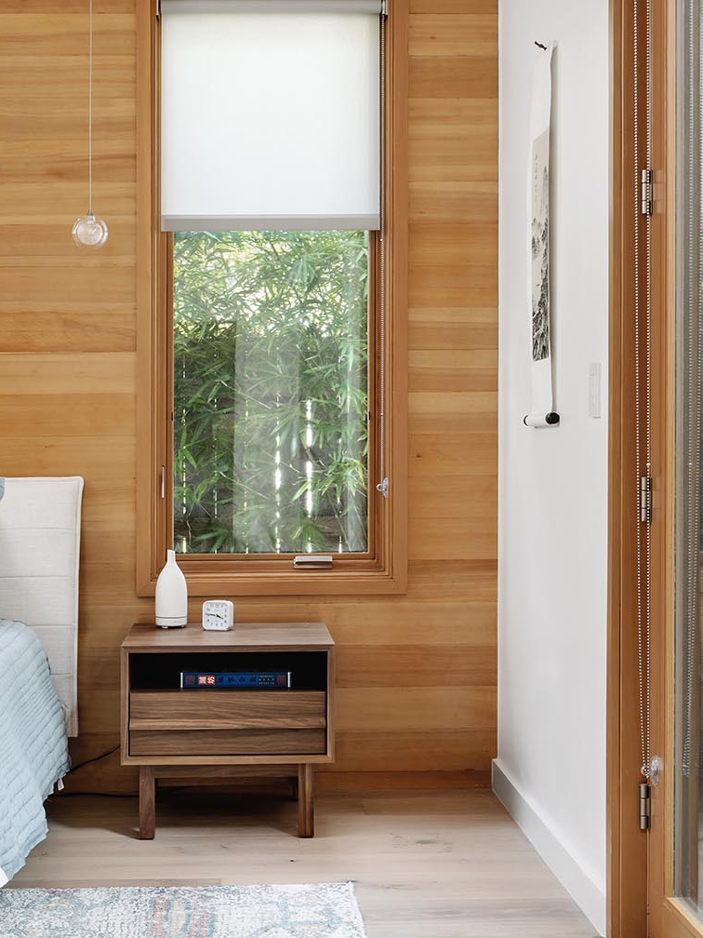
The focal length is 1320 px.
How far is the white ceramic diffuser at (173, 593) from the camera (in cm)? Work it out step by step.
Edge pixels: (171, 548), (171, 628)
Physical size ≈ 22.0 cm
Size in the image = 628 − 548 = 80 px
Depth = focal length × physical size ÷ size in the image = 1320 × 22.0 ÷ 80 = 363.0 cm
